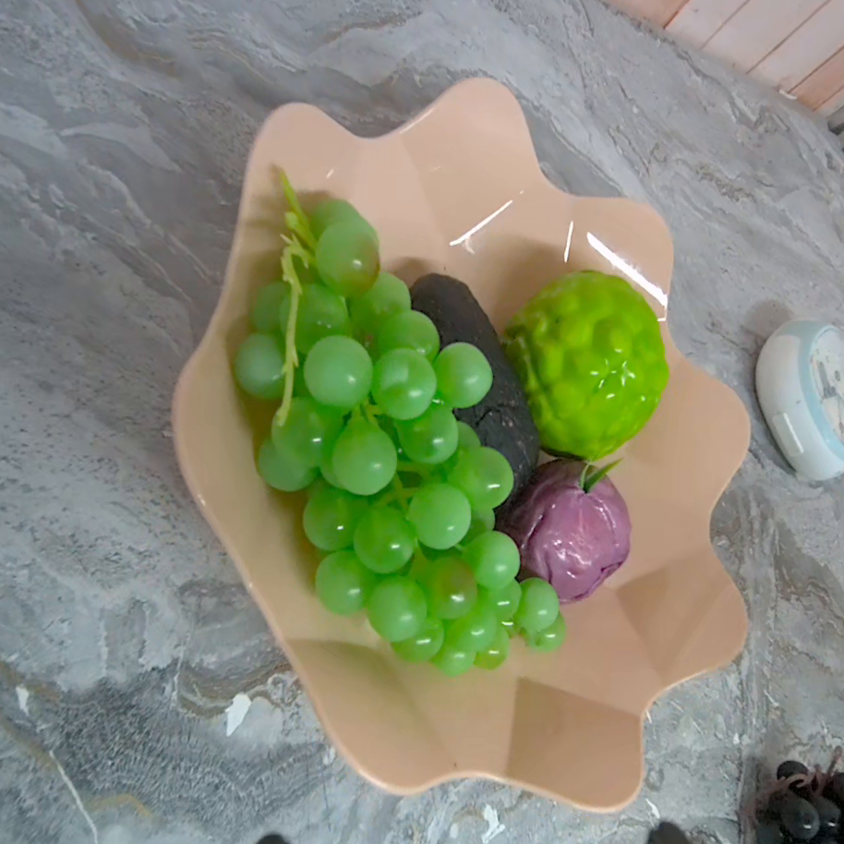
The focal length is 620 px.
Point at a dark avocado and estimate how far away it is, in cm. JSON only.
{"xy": [500, 419], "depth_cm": 21.4}
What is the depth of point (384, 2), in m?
0.30
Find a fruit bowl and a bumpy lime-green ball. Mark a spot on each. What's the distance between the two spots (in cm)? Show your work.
Fruit bowl: at (537, 724), depth ≈ 23.0 cm
Bumpy lime-green ball: at (581, 343), depth ≈ 22.2 cm
Gap in the image plane ≈ 13.1 cm
Depth gap = 23.0 - 22.2 = 0.8 cm
Total distance = √(gap in the image plane² + depth gap²) = √(13.1² + 0.8²) = 13.1 cm
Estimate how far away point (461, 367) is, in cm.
18.2
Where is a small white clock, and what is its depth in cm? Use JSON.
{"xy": [814, 396], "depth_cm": 40.5}
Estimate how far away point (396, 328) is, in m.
0.18
